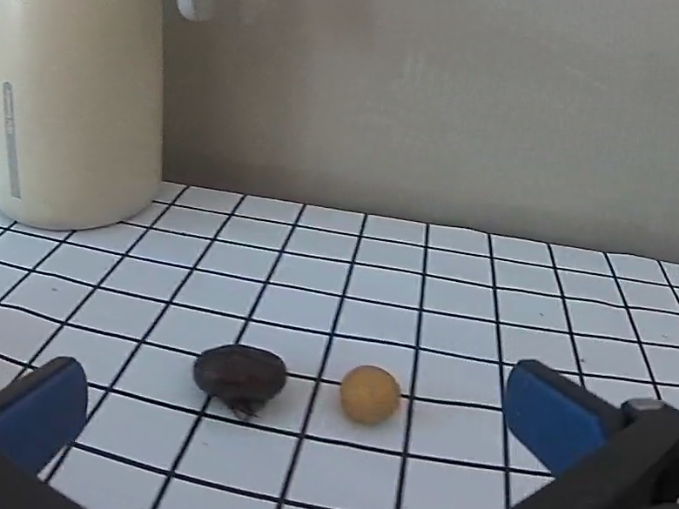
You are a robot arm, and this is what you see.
Query: How wide should I open the fingers to get around the small yellow round fruit near (369,393)? Reply in plain English.
Result: 2.9 cm
Query: Which is farther from the spot the photo was taken from, the small yellow round fruit near (369,393) or the checked tablecloth near (489,318)? Reply in plain English.
Result: The checked tablecloth, I'd say.
Query: Give me the width of the dark wrinkled fruit near (241,371), please. Reply in plain English.
Result: 4.0 cm, roughly.
Query: What depth would a depth sensor at the camera report for the dark wrinkled fruit near (241,371)? Reply in plain English.
Result: Around 28.2 cm.
